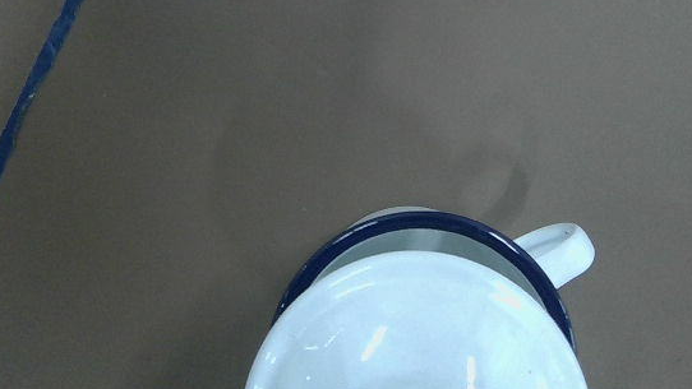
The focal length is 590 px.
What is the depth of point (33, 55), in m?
0.314
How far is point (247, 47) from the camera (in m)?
0.315
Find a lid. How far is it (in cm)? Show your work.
Position in the image: (410, 330)
Endpoints: (270, 332), (561, 332)
Size in the image = 561 - 270 = 291 px
Real size ~ 8.0 cm
Distance from the camera = focal length * real size / size in the image = 590 * 8.0 / 291 = 16.2 cm
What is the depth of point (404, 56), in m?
0.314
